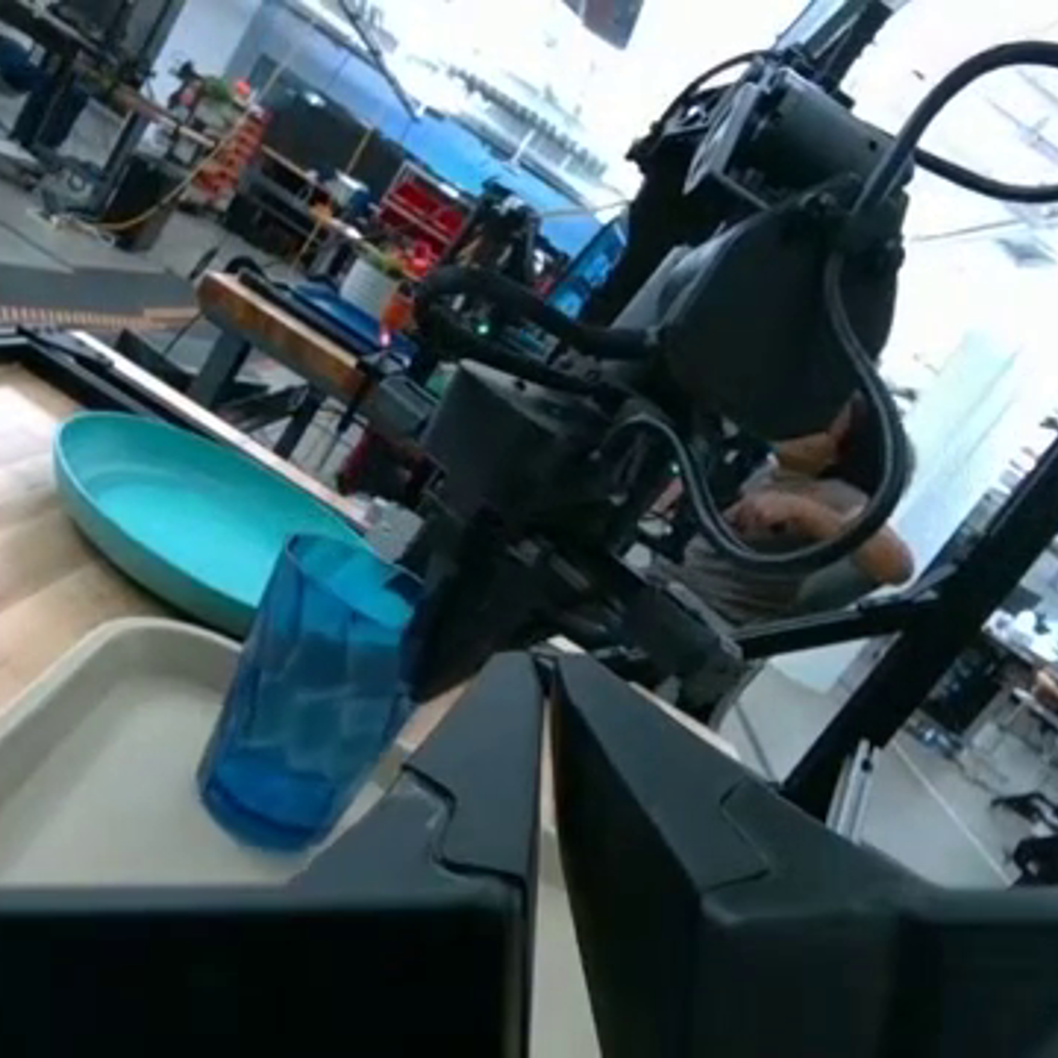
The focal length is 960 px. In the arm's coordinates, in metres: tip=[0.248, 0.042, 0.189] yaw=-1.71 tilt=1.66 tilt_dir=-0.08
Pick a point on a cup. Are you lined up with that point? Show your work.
Cup: pixel (312, 692)
Where the gripper would land if lowered vertically: below the image
Error right in the image ≈ -0.010 m
Error up in the image ≈ 0.231 m
Image right, in the arm's axes = (cos(yaw), sin(yaw)) = (cos(-1.71), sin(-1.71)) = (-0.139, -0.990)
Image up, in the arm's axes = (-sin(yaw), cos(yaw)) = (0.990, -0.139)
Move = error right · image right + error up · image up = -0.010 · (-0.139, -0.990) + 0.231 · (0.990, -0.139) = (0.230, -0.022) m
New position = tip + move = (0.248, 0.042) + (0.230, -0.022) = (0.478, 0.020) m
Length of the move = √(0.230² + (-0.022)²) = 0.231 m
Lined up (within 0.02 m)? 0.231 ≥ 0.02, so no
